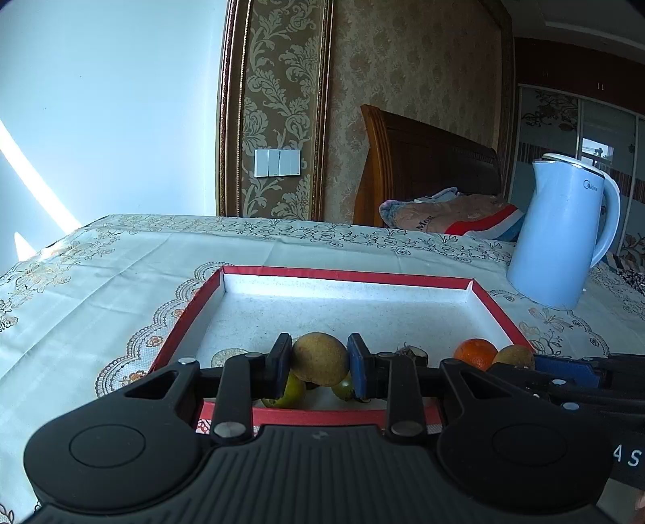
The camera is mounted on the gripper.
**Question:** Measured from the camera, is the wooden headboard at 427,161 farther than the light blue kettle at 558,233?
**Answer:** Yes.

**Question:** I'm trying to figure out how much farther back the patterned white tablecloth at 120,274 is than the spot at pixel 453,334. Any idea? Round it.
**Answer:** 7 cm.

**Question:** What depth does the camera see the red tray at 346,274 at? Round it.
**Answer:** 35 cm.

**Question:** In this picture, how far from the camera is the brown kiwi at 320,358? Round it.
**Answer:** 14 cm.

